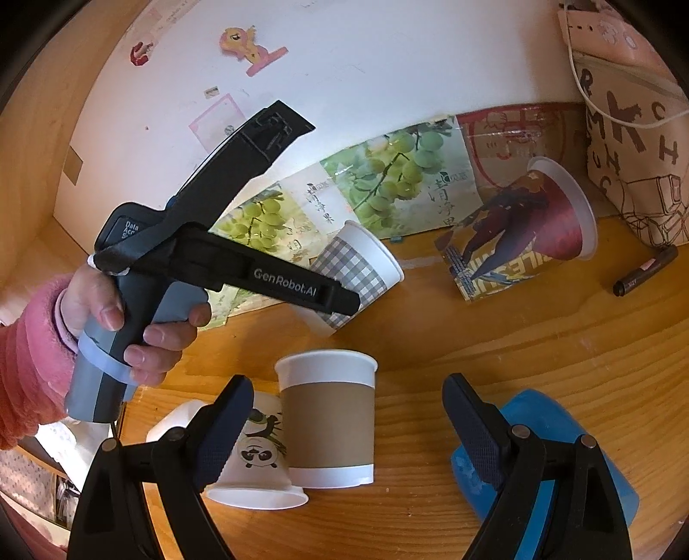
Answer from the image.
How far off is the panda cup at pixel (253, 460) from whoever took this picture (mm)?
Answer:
142 mm
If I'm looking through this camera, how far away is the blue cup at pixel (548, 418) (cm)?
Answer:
8.8 cm
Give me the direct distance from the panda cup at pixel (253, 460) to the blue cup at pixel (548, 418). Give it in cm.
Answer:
16.9 cm
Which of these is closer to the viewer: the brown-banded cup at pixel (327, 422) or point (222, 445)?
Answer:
Point (222, 445)
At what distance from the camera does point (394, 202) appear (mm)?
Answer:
305 mm
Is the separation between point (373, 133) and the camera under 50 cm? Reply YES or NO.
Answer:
YES
